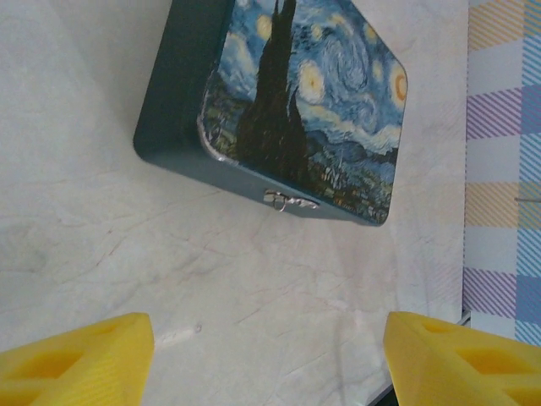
Input: I'd like to know how much farther the point at 258,327 is than the small silver hasp seen at 287,201 from where the camera is.
Output: It's 0.059 m farther away.
Input: how much further back is the point at 358,283 compared to the point at 201,76
Output: Around 0.227 m, I think.
Input: Find the depth of the point at 79,348.
Output: It's 0.070 m away.
